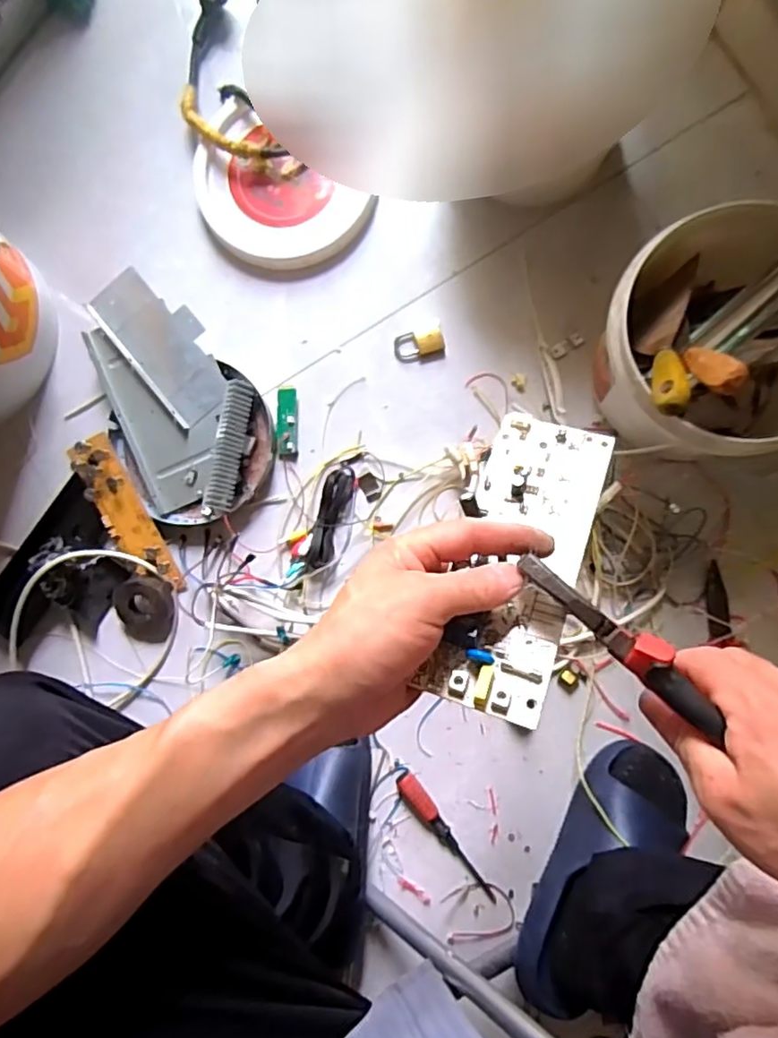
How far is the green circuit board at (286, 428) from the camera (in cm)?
75.2
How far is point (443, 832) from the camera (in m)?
0.692
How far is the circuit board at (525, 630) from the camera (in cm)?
35.9
